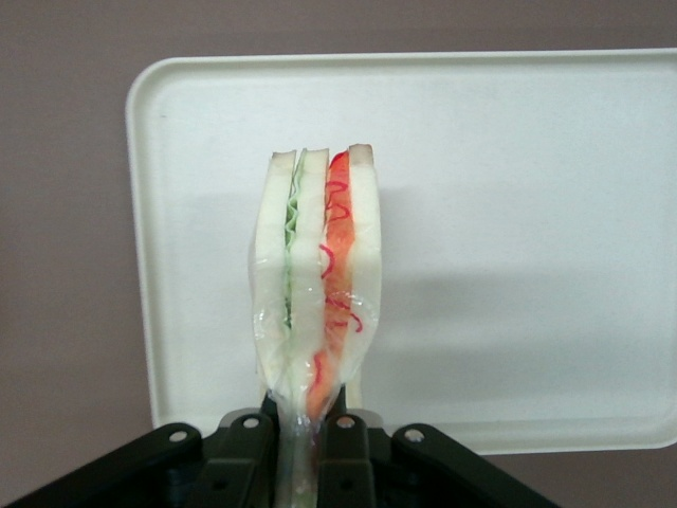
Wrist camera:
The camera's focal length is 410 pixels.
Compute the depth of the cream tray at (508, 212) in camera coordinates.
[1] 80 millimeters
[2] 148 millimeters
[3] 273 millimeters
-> 3
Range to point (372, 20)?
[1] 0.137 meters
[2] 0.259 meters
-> 2
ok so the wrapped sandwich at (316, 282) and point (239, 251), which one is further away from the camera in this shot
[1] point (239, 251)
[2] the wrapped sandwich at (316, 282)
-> 1
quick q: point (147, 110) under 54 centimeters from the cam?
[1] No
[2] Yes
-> 2
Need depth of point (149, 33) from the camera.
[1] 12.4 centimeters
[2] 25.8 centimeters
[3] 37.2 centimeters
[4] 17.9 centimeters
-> 2
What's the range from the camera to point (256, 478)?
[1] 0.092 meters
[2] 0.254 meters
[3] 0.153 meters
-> 1
